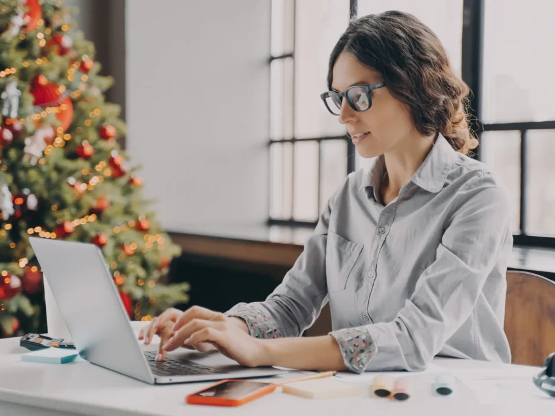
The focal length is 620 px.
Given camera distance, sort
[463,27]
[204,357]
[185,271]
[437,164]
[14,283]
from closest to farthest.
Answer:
[204,357] < [437,164] < [14,283] < [463,27] < [185,271]

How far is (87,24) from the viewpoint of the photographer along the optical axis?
3582 millimetres

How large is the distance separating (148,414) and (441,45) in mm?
979

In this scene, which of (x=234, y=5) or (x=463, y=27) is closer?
(x=463, y=27)

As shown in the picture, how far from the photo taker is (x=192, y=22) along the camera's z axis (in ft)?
12.4

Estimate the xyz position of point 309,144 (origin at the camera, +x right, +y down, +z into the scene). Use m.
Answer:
(0.20, -0.40, 3.90)

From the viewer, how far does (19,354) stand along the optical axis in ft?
3.68

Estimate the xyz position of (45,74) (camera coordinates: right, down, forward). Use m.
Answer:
(-1.00, -0.57, 2.65)

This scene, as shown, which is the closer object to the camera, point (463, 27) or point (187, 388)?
point (187, 388)

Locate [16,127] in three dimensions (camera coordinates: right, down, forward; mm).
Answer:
(-1053, -326, 2486)

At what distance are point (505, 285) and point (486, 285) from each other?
0.20ft

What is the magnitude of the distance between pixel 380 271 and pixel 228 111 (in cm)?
287

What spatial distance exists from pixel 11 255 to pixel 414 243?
6.14 feet

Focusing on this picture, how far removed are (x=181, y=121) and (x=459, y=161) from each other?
268 centimetres

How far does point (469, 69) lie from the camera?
2.85m

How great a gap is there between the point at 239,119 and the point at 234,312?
2878mm

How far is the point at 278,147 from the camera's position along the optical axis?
4.16 metres

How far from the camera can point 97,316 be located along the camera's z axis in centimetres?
90

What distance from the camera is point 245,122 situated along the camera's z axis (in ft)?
13.4

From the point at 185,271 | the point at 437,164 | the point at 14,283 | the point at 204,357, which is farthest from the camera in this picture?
the point at 185,271

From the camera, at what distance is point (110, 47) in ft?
11.8

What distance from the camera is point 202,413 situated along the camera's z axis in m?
0.77

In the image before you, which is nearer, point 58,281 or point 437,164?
point 58,281
